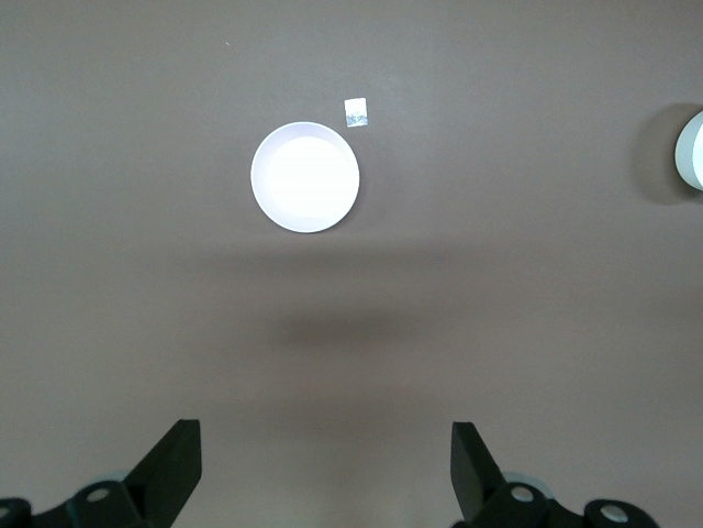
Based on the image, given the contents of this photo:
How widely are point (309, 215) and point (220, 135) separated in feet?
0.454

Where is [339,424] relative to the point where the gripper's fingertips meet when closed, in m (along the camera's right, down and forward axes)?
(-0.011, 0.154, 0.429)

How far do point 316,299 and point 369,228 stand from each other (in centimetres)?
11.5

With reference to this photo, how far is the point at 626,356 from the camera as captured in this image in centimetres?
57.4

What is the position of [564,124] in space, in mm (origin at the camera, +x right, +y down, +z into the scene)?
(246, -169, 497)

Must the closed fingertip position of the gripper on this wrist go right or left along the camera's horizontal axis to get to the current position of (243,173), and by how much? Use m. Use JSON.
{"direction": "left", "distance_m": 0.123}

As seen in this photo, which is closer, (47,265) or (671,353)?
(47,265)

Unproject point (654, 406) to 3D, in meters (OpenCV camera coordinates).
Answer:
(0.419, 0.193, 0.591)

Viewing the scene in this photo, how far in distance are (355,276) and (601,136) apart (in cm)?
33.9

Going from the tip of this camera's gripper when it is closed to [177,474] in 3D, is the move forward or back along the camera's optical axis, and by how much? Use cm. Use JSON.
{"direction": "back", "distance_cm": 3.4}

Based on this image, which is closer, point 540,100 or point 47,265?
point 540,100

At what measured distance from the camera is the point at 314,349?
0.568 meters

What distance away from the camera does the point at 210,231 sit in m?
0.526

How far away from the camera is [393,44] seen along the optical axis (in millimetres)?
475

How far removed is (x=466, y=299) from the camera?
0.552m

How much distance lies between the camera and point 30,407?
58.8 centimetres

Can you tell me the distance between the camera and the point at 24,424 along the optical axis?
595 millimetres

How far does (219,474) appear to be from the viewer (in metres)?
0.613

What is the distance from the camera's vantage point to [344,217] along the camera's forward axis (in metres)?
0.523

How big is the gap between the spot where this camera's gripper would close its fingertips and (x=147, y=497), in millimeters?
68

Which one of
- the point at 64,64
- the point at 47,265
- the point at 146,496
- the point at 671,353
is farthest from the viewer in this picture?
the point at 671,353

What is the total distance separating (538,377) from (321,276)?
12.87 inches

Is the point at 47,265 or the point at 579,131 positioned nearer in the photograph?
the point at 579,131

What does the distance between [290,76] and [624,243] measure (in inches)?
18.05

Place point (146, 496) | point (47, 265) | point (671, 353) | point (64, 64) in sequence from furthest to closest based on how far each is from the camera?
point (671, 353), point (47, 265), point (64, 64), point (146, 496)

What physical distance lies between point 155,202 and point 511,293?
0.461 metres

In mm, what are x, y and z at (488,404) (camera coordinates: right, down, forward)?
(185, 187, 587)
